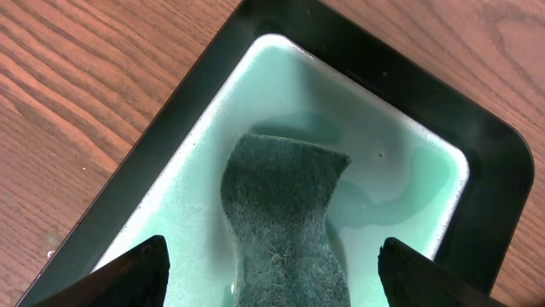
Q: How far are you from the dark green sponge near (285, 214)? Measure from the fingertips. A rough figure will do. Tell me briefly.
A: Straight-line range from the fingertips to the dark green sponge near (285, 214): 0.04 m.
